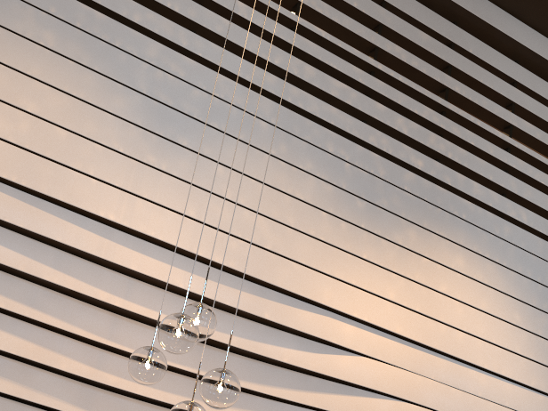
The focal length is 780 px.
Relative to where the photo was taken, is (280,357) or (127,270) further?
(280,357)

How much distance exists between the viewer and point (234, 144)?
171 inches

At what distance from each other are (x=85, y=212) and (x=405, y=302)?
196cm

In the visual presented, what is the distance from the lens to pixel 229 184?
4238 mm

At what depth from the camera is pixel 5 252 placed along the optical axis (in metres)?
3.60

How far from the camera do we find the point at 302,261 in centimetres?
434

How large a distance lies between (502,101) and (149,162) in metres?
2.89

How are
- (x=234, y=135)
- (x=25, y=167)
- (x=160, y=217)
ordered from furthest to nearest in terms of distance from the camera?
1. (x=234, y=135)
2. (x=160, y=217)
3. (x=25, y=167)

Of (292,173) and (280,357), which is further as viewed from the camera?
(292,173)

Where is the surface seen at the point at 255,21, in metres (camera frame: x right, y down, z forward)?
(-0.11, -1.02, 4.66)

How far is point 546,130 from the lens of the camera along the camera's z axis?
19.7ft

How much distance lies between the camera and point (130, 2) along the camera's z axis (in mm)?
4253

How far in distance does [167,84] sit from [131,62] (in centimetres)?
21

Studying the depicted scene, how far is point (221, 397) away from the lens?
3.02 metres

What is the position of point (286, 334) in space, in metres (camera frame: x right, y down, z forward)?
(0.07, 0.71, 4.26)

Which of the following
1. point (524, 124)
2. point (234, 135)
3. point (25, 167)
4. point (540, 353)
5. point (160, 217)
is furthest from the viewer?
point (524, 124)

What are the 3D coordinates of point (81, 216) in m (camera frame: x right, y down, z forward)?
(-0.93, 0.05, 3.79)

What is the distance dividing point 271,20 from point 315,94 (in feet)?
1.61

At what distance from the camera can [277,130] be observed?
4.51m

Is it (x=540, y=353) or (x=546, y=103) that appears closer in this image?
(x=540, y=353)

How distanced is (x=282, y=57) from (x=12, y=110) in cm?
164

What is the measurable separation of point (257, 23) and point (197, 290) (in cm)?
161

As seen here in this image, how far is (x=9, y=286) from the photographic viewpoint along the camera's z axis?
3635mm
